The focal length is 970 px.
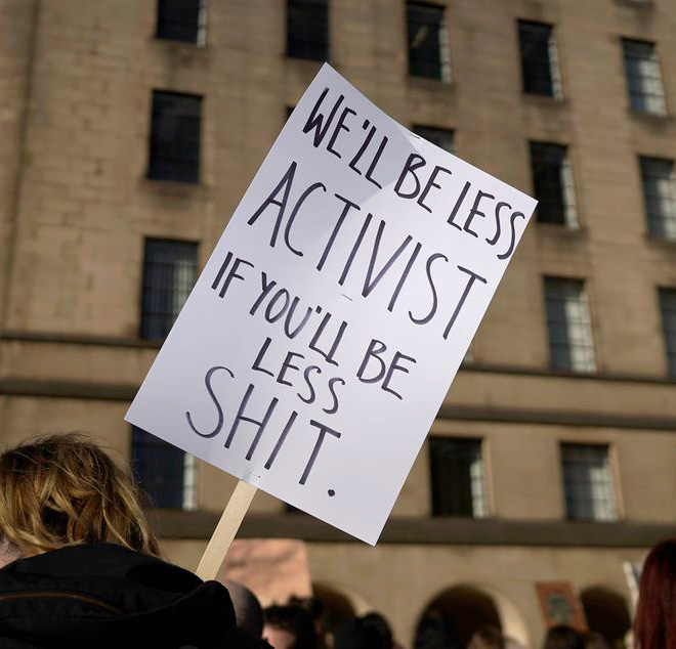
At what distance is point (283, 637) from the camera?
5.73 metres

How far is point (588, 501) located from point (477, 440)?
2.75 meters

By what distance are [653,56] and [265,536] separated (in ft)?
53.1

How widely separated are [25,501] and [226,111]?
62.9 feet

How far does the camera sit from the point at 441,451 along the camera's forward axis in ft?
64.8

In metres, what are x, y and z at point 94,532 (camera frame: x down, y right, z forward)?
(0.47, -0.55, 2.21)

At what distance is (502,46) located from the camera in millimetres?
23531

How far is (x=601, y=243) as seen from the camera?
73.2 feet

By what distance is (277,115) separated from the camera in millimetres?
21000

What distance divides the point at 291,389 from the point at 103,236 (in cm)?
1611

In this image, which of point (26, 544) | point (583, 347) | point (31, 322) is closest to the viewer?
point (26, 544)

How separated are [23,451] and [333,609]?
1747 cm

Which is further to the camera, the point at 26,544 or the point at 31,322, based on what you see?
the point at 31,322

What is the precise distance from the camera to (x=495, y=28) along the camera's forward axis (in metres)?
23.7

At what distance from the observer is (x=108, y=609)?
6.00 ft

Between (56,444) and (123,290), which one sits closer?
(56,444)

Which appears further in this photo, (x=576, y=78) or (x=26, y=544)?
(x=576, y=78)

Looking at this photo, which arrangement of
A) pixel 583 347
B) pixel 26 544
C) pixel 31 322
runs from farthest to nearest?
pixel 583 347 > pixel 31 322 > pixel 26 544

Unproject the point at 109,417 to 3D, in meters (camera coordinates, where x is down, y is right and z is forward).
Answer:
(1.71, -4.22, 17.89)

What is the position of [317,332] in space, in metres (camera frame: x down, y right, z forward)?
(0.03, -0.08, 3.76)

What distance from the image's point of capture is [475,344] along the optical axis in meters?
20.5

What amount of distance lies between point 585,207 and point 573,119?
7.68ft

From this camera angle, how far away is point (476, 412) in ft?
65.4
